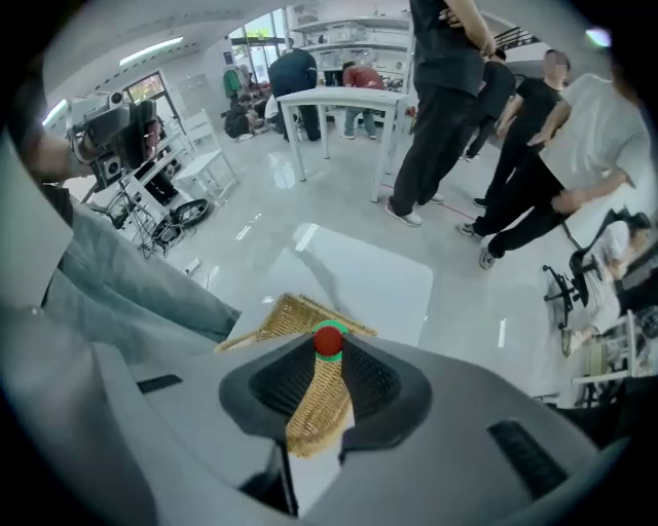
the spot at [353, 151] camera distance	163.8 cm
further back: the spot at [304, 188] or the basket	the spot at [304, 188]
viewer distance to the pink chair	not in this picture
